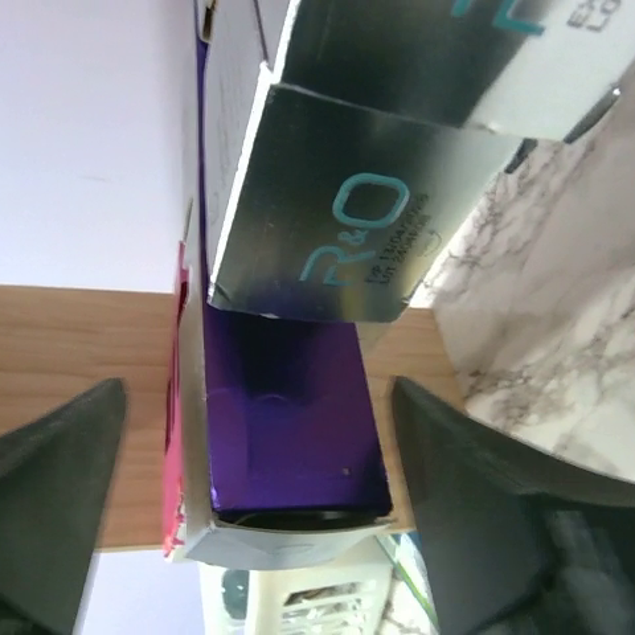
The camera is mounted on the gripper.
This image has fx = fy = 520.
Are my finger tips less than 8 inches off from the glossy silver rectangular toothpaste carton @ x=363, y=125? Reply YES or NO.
YES.
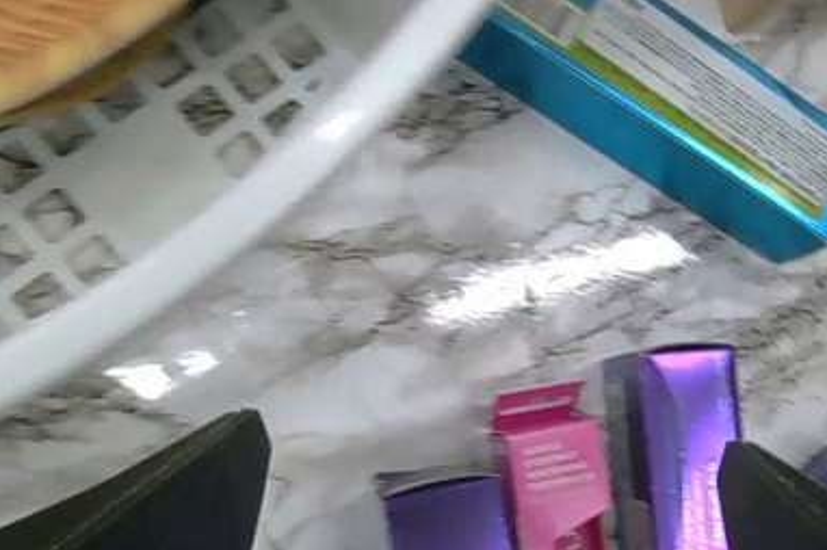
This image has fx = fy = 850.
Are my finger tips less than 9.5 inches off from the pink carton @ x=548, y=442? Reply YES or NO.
YES.
